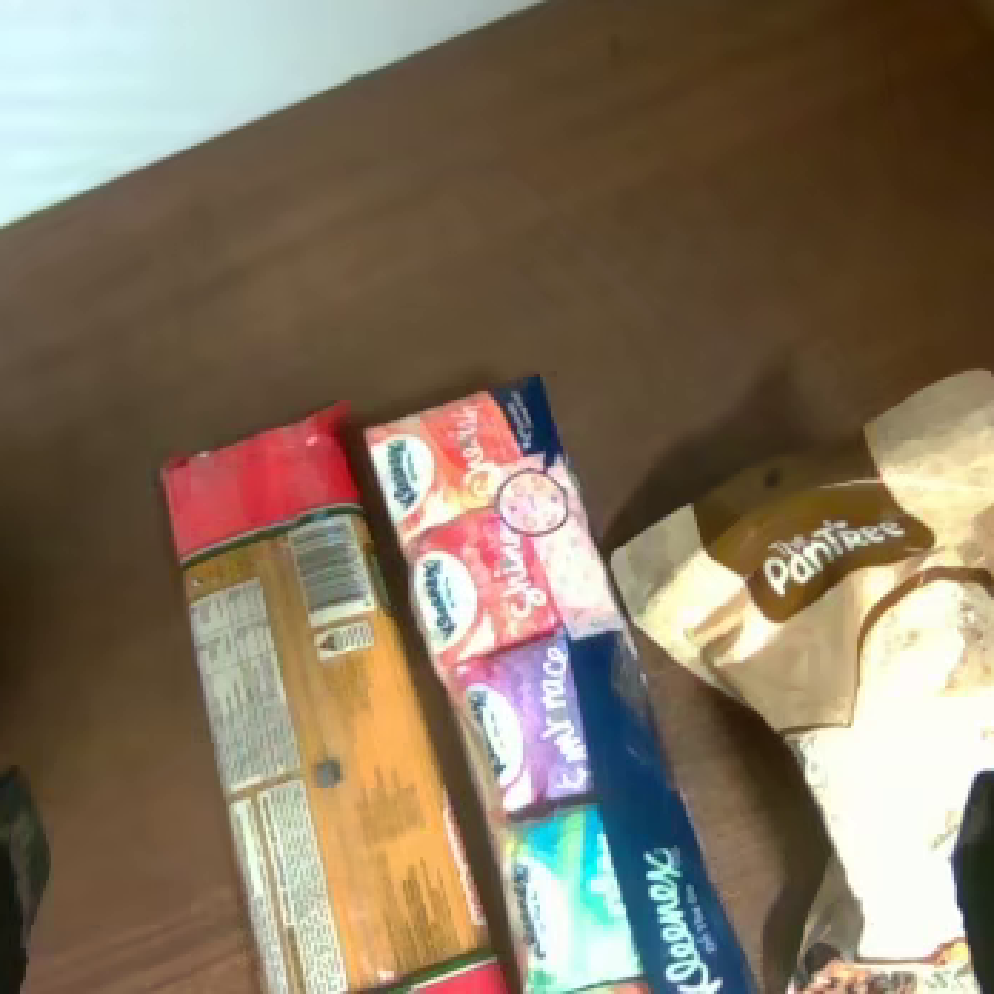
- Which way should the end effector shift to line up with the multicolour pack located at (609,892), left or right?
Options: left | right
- right
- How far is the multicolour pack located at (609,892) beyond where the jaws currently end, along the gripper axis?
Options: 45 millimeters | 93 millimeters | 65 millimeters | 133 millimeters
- 133 millimeters
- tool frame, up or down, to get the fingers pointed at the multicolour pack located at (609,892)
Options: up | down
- down
